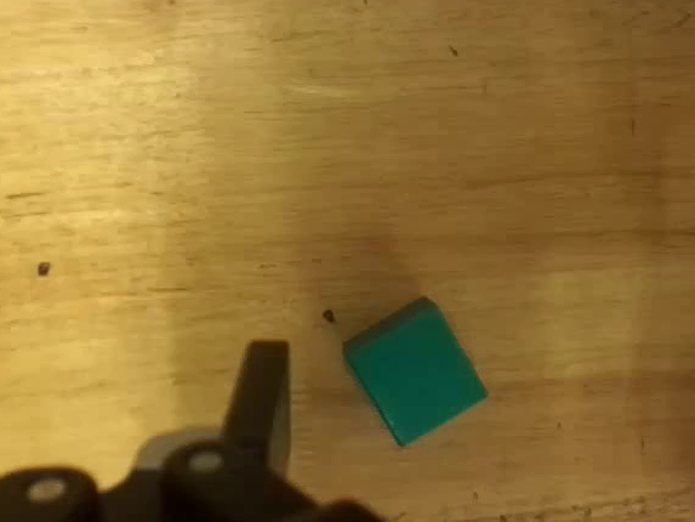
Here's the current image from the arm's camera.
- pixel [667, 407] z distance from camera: 30.3 centimeters
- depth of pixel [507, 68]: 28.9 centimeters
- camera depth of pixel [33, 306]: 28.7 centimeters
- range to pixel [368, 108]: 28.8 centimeters
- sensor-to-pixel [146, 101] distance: 28.3 centimeters
